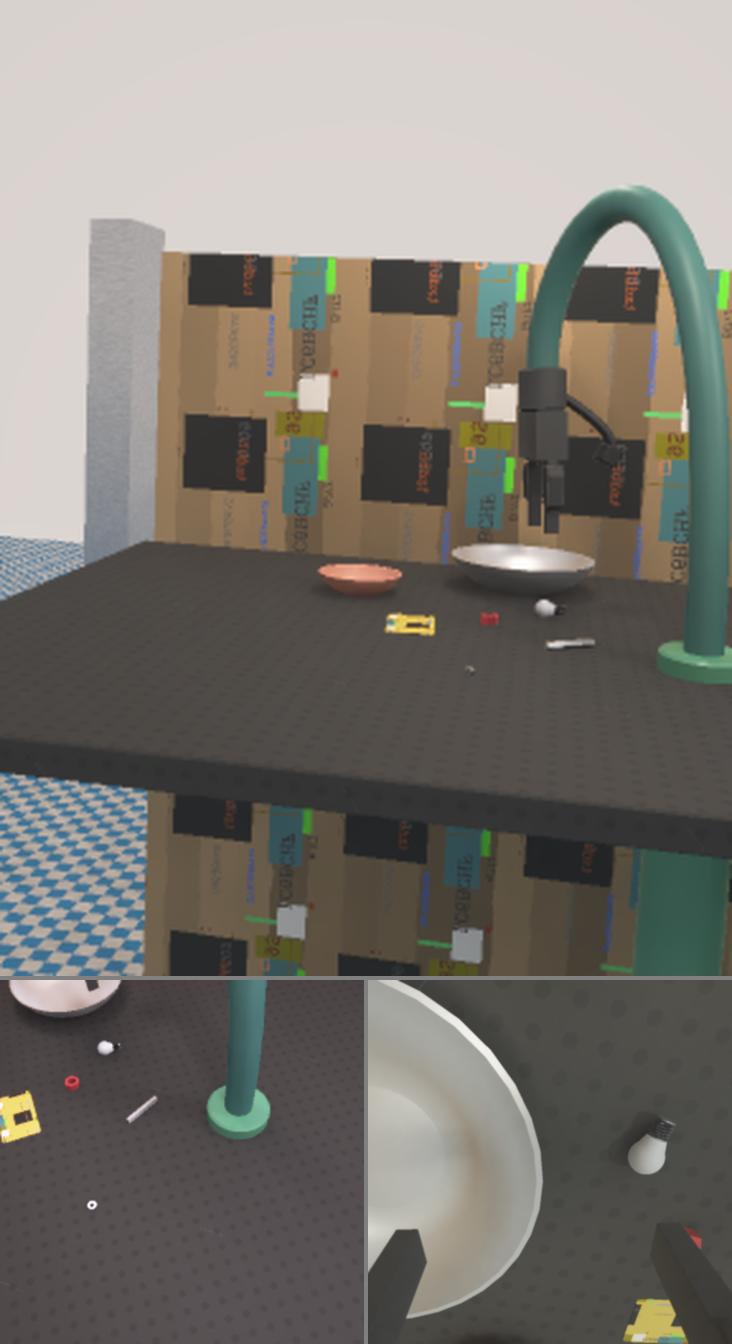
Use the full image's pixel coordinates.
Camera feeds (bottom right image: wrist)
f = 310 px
How far is the card at pixel (654, 1323) from where the picture was taken?
[A] 28 cm
[B] 15 cm
[C] 8 cm
Answer: [A] 28 cm
Which of point (599, 1243) or the bowl at pixel (399, 1145) is the shorter distance from the camera?
[A] the bowl at pixel (399, 1145)
[B] point (599, 1243)
Answer: [A] the bowl at pixel (399, 1145)
Say the depth of point (518, 993).
[A] 35 cm
[B] 7 cm
[C] 16 cm
[D] 3 cm
Answer: [C] 16 cm
